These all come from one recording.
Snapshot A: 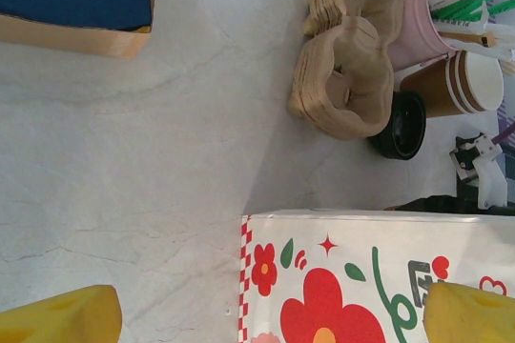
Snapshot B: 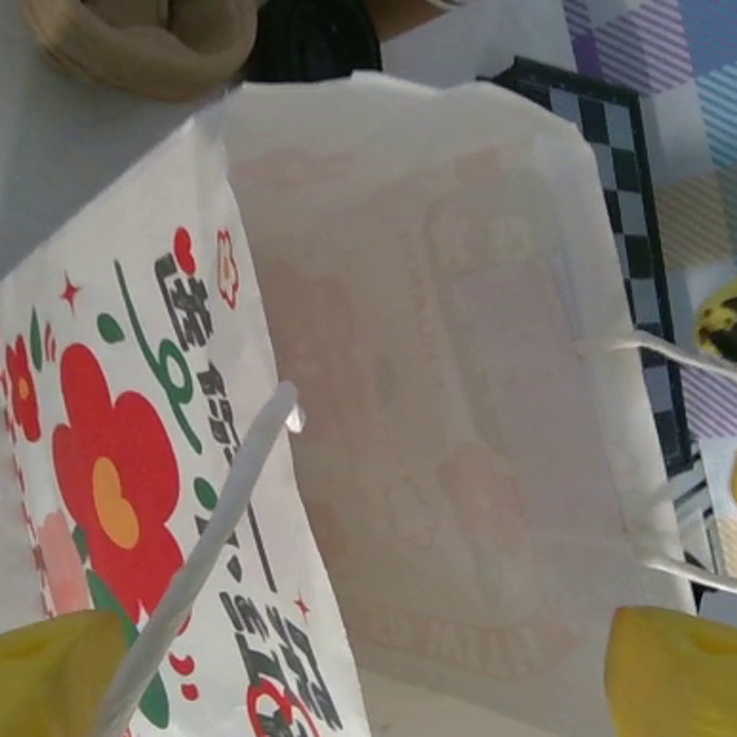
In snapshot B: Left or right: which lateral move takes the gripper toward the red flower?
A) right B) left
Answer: B)
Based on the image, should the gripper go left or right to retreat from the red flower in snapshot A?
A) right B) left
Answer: B)
